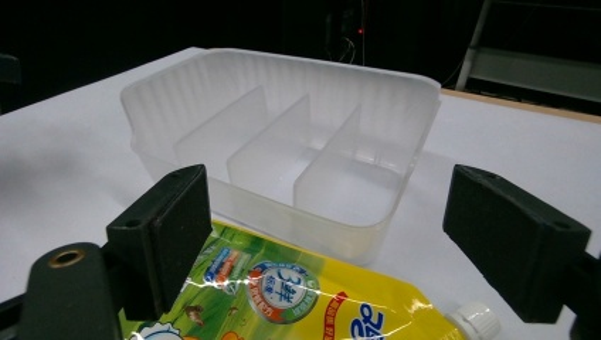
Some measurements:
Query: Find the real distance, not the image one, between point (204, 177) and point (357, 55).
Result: ~2.041 m
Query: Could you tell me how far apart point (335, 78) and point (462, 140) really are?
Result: ~0.167 m
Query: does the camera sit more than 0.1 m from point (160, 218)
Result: No
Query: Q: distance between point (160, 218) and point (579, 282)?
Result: ~0.087 m
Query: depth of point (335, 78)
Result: ~0.281 m
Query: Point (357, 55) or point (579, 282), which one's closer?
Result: Point (579, 282)
